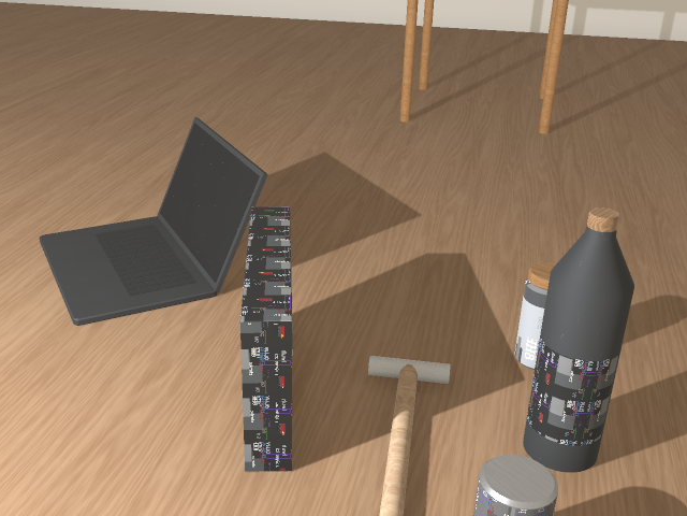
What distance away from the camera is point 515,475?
0.766 m

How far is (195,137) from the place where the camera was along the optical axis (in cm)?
148.1

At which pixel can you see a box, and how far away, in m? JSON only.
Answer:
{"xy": [267, 342], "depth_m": 0.840}

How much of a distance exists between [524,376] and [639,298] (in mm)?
338

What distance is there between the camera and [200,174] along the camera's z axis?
1428 mm

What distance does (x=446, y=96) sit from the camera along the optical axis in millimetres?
2495

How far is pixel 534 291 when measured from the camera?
42.43 inches

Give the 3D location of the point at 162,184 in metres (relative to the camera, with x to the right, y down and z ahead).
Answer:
(-0.403, -0.164, 1.741)

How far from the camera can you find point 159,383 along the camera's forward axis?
3.499ft

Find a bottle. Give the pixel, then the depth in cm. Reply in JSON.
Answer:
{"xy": [579, 348], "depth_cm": 86.5}

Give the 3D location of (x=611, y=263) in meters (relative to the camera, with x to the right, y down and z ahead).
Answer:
(0.280, 0.006, 0.837)

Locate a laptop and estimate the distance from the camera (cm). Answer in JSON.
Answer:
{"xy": [163, 242], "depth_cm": 144.0}

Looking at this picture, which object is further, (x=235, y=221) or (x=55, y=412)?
(x=235, y=221)

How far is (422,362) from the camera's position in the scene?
1086mm

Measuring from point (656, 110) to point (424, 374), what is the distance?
167.0 cm

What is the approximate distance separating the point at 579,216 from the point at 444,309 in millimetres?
512

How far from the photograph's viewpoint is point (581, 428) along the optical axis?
908 mm

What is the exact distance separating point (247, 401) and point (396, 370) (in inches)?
10.90

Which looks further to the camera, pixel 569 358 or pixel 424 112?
pixel 424 112

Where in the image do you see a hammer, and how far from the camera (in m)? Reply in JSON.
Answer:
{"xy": [403, 421], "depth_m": 0.970}

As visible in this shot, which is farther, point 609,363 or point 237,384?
point 237,384
